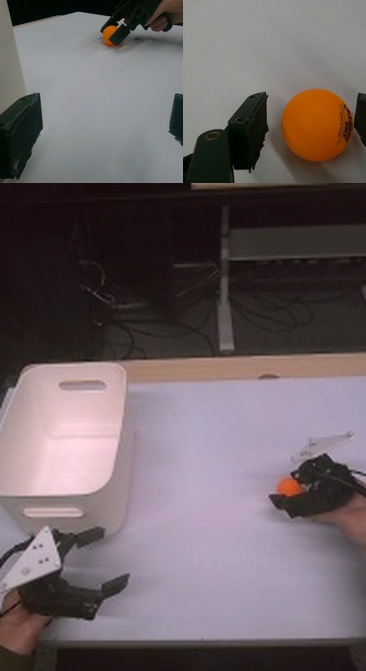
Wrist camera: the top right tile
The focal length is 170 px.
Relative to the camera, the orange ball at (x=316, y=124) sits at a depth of 8.2 cm.
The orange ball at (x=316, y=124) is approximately 3.8 cm in width.
